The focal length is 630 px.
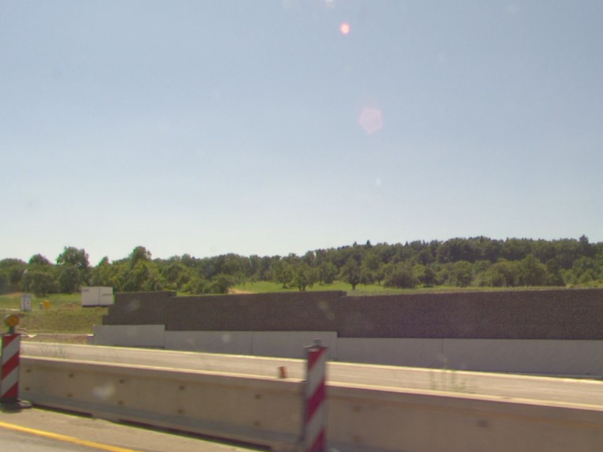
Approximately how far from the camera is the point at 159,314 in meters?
61.7

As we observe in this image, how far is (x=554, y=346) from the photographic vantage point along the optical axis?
118 feet

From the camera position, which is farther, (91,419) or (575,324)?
(575,324)

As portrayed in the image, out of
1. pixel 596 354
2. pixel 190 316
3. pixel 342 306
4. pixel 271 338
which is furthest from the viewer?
pixel 190 316

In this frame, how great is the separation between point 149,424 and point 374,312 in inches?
1468

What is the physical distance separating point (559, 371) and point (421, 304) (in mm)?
10807

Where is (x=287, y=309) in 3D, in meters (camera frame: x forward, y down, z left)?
(51.23, 6.45, 1.05)

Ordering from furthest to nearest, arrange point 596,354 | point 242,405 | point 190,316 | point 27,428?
point 190,316 → point 596,354 → point 27,428 → point 242,405

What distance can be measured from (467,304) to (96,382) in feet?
110

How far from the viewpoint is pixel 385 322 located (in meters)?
44.8

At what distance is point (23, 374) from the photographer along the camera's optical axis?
1173 cm

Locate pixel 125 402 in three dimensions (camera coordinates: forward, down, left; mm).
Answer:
(9541, 2479, 2504)

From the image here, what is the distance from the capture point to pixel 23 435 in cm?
846

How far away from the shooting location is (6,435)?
335 inches

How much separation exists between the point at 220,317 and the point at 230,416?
161 ft

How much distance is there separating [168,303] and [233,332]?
9160mm

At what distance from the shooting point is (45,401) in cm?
1110

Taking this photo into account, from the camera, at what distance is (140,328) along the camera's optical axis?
62.9m

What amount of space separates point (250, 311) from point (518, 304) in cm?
2392

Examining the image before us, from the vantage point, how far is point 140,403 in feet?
30.5

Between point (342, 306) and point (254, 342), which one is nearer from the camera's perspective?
point (342, 306)

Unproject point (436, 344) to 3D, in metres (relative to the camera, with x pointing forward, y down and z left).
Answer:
(41.43, 7.68, -9.11)

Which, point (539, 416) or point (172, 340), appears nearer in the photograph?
point (539, 416)
